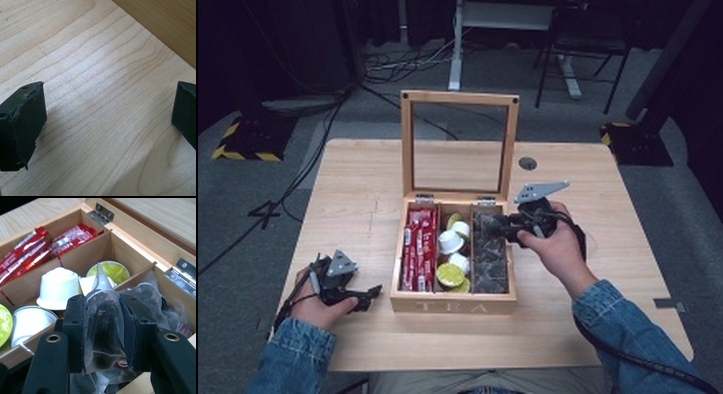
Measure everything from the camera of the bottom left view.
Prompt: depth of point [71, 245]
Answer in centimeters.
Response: about 21.9cm

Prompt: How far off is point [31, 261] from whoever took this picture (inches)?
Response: about 7.7in

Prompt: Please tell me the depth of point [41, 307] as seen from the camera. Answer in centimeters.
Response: about 17.2cm

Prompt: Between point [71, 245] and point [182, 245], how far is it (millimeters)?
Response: about 123mm

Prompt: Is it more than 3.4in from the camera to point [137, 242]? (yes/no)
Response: yes

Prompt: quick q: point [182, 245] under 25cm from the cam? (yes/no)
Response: yes

